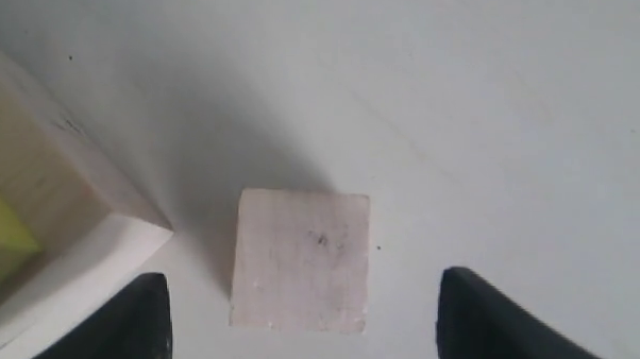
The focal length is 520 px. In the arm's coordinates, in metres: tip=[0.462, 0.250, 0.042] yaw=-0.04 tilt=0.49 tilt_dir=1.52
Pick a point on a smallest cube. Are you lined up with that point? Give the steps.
Smallest cube: at (301, 260)
Where the gripper would land: (301, 296)
Offset right in the picture ≈ 0.000 m
Offset up in the picture ≈ 0.010 m
Picture right, in the arm's axes = (cos(yaw), sin(yaw)) = (cos(-0.04), sin(-0.04)) = (0.999, -0.040)
Picture up, in the arm's axes = (-sin(yaw), cos(yaw)) = (0.040, 0.999)
Move = offset right × picture right + offset up × picture up = 0.000 × (0.999, -0.040) + 0.010 × (0.040, 0.999) = (0.000, 0.010) m
Goal = tip + move = (0.462, 0.250) + (0.000, 0.010) = (0.462, 0.260) m
Length of the move = √(0.000² + 0.010²) = 0.010 m
Lined up (within 0.02 m)? 0.010 < 0.02, so yes
